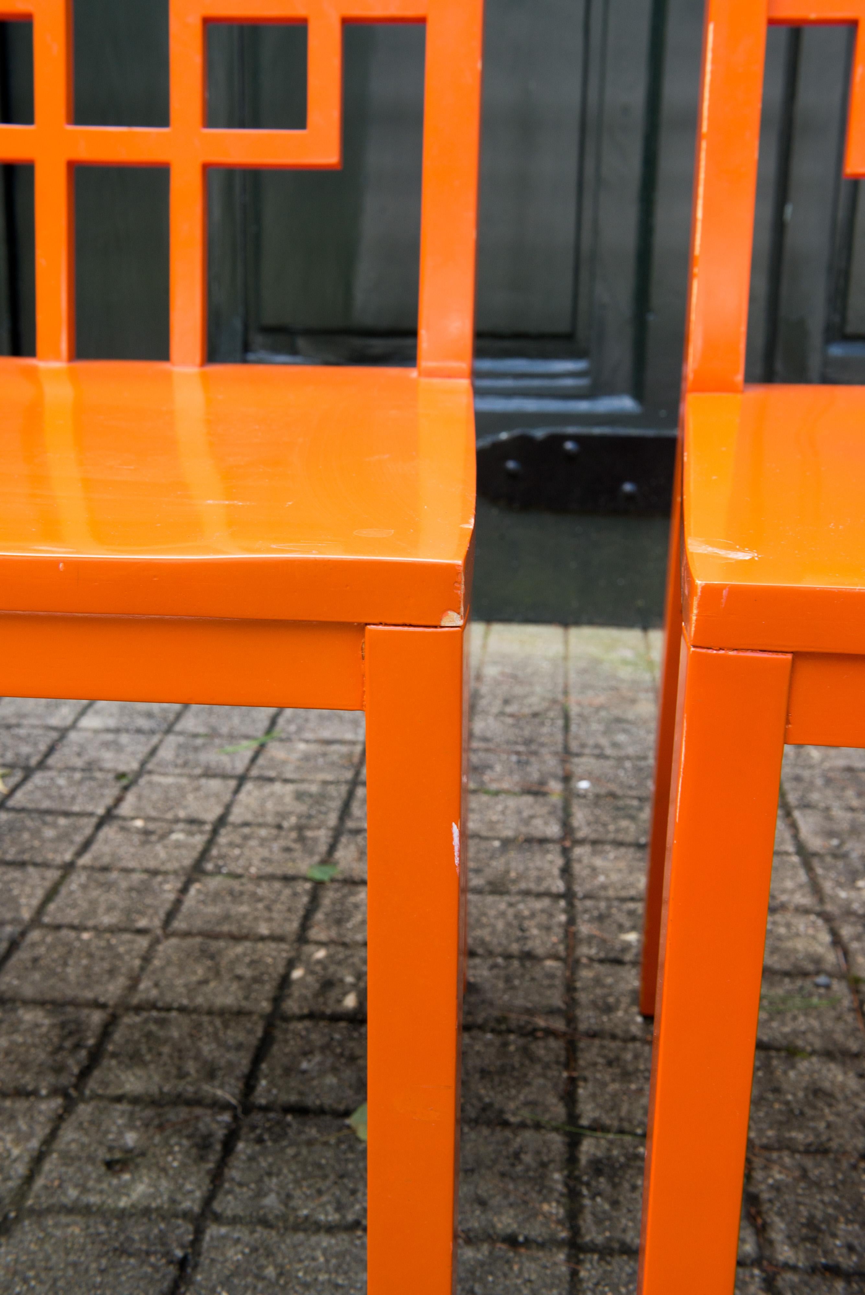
**Question:** In this image, is the chair leg at <663, 763> over 0.6 metres away from the camera?
A. No
B. Yes
**Answer:** B

**Question:** Find the depth of the spot at pixel <622, 1006>.
A. 5.02 metres
B. 1.36 metres
C. 3.25 metres
D. 2.10 metres
**Answer:** B

**Question:** Give me the difference in range between the grey paving stone at <131, 1158> and the spot at pixel <396, 587>, the first being farther.
A. 0.36 metres
B. 0.70 metres
C. 1.38 metres
**Answer:** A

